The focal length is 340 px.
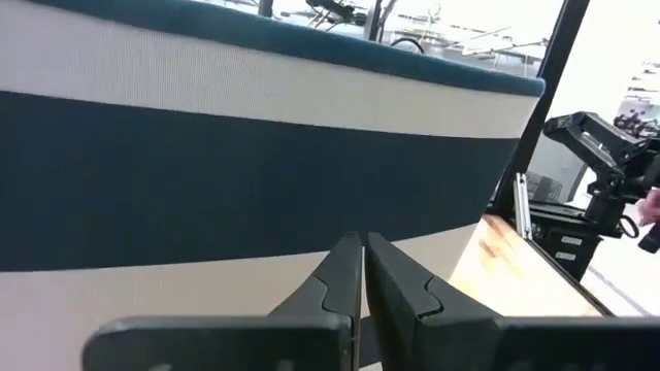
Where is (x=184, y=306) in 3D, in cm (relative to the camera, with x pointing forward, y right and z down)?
(15.0, -6.7, 5.3)

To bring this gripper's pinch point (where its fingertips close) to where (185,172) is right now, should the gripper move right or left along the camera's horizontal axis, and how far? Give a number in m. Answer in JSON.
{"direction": "left", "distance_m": 0.064}

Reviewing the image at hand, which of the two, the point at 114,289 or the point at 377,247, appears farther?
the point at 114,289

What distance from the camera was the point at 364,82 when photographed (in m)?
0.135

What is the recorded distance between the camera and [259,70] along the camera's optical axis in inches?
4.52

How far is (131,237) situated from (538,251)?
26.53 inches

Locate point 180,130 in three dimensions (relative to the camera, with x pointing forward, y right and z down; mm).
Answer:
(115, -52, -20)

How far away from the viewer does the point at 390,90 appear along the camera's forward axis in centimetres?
14.3

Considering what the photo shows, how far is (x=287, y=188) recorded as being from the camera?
14.4 centimetres

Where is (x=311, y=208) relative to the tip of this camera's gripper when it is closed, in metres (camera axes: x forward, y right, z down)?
(0.046, -0.020, -0.010)

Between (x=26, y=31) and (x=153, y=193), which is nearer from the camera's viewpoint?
(x=26, y=31)

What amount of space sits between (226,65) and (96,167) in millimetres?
55

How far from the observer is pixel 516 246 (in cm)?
61.9

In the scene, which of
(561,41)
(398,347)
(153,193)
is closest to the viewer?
(398,347)

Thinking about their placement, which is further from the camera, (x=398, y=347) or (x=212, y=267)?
(x=212, y=267)

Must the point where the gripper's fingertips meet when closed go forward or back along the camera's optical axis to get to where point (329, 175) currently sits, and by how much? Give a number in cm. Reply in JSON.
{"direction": "forward", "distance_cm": 4.1}

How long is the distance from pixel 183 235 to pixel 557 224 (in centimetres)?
85.1

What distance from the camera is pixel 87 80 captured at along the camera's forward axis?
0.098m

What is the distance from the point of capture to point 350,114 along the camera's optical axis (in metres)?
0.139

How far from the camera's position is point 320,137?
0.139 meters

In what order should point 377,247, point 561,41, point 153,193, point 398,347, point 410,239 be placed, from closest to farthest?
point 398,347
point 377,247
point 153,193
point 410,239
point 561,41

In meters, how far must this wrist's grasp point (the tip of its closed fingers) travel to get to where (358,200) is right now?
0.059

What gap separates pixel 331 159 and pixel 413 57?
0.181ft

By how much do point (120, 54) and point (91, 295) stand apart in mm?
94

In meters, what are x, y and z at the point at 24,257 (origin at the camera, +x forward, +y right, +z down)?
(0.114, -0.107, 0.024)

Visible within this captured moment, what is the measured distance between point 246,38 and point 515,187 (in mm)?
792

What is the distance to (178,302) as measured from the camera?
0.483 ft
